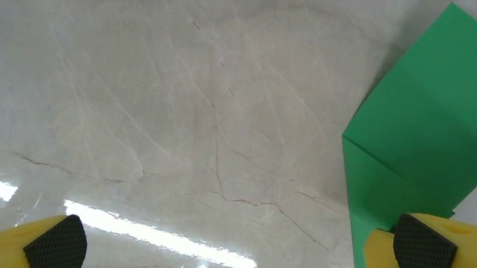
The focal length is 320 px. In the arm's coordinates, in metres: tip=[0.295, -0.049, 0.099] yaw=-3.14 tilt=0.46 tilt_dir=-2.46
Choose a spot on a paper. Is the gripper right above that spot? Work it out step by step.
Paper: pixel (426, 135)
Going straight down, the gripper lands at: (180, 153)
Error right in the picture ≈ 0.166 m
Error up in the picture ≈ -0.003 m
Picture right, in the arm's axes = (cos(yaw), sin(yaw)) = (cos(-3.14), sin(-3.14)) = (-1.000, -0.002)
Picture up, in the arm's axes = (-sin(yaw), cos(yaw)) = (0.002, -1.000)
Move = error right × picture right + error up × picture up = 0.166 × (-1.000, -0.002) + (-0.003) × (0.002, -1.000) = (-0.166, 0.003) m
Goal = tip + move = (0.295, -0.049) + (-0.166, 0.003) = (0.129, -0.046) m
Distance to move = √((-0.166)² + 0.003²) = 0.166 m
Lined up (within 0.02 m)? 0.166 ≥ 0.02, so no
